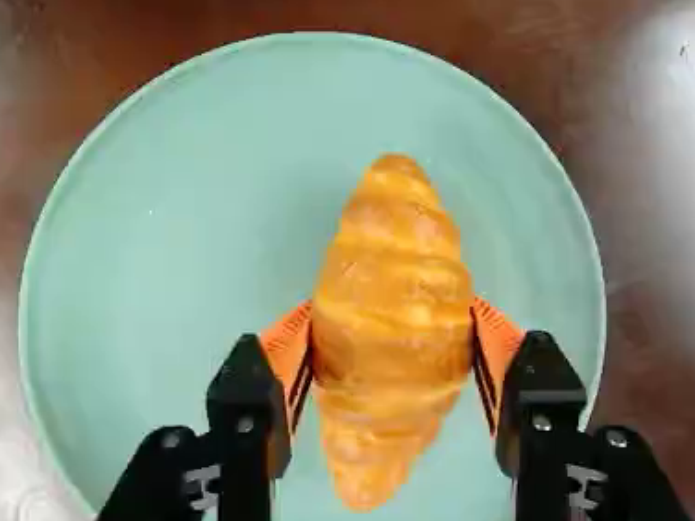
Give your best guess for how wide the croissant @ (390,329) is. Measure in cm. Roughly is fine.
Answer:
The estimated width of the croissant @ (390,329) is 6 cm.
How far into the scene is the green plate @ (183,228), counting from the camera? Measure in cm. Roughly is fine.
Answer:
Along the camera's viewing axis, the green plate @ (183,228) is 20 cm out.
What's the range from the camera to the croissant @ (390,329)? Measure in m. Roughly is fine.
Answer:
The croissant @ (390,329) appears at a camera distance of 0.15 m.
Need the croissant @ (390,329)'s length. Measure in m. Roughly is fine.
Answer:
Tip to tip, the croissant @ (390,329) measures about 0.13 m.
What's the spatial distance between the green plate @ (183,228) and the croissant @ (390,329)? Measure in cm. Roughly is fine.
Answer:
The distance of the green plate @ (183,228) from the croissant @ (390,329) is about 11 cm.
